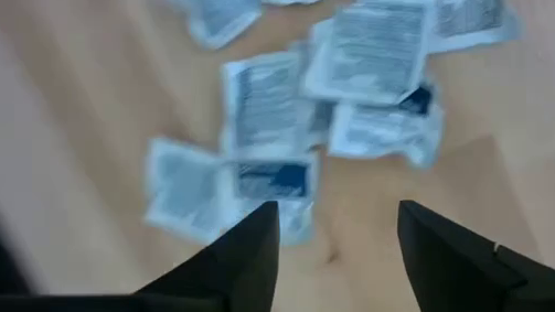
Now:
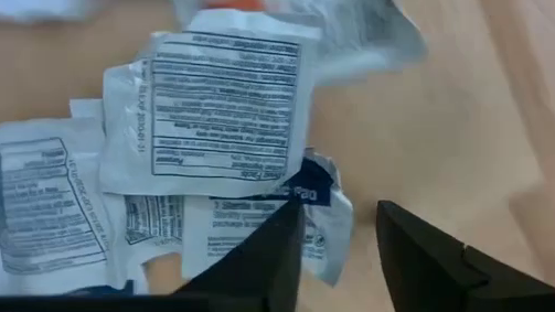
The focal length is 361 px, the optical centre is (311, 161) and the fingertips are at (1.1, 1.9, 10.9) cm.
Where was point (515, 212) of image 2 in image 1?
out of view
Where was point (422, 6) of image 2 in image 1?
[522, 0]
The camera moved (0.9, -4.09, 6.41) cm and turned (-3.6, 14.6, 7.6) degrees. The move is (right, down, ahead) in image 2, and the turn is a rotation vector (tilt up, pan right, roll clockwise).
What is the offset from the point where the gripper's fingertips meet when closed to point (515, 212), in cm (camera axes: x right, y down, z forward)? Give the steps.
Match in image 1: out of view, so can't triangulate
Depth ≈ 11.0 cm
Right of the camera = (x - centre x) × depth / focal length = (515 - 311) × 11.0 / 361 = 6.2 cm
Down from the camera = (y - centre y) × depth / focal length = (212 - 161) × 11.0 / 361 = 1.6 cm
Offset = (right, down, depth) - fingertips = (6.2, 1.6, 11.0) - (1.1, 1.9, 10.9) = (5.1, -0.3, 0.1) cm
Between the fingers? no
